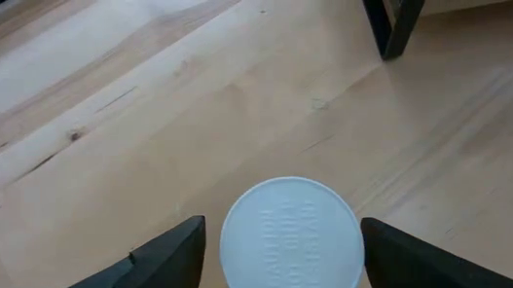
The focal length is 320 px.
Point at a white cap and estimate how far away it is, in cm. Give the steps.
Location: (292, 247)
Edges: (220, 259), (363, 243)
Apparent span = sqrt((363 - 220)**2 + (259 - 243)**2) = 144 px
True span ~ 4.4 cm
Depth = focal length * true span / apparent span = 320 * 4.4 / 144 = 9.8 cm
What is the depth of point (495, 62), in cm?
18.7
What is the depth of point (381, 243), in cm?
9.0
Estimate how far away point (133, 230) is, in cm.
16.4
